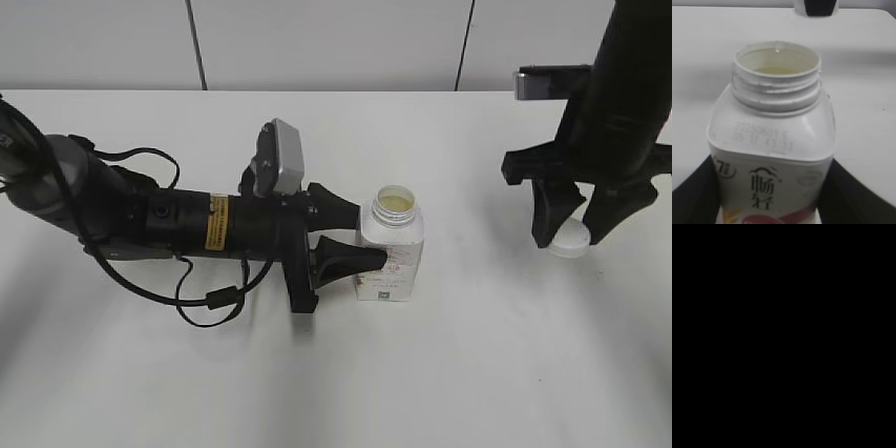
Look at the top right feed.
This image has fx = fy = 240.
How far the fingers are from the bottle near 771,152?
3.7 cm
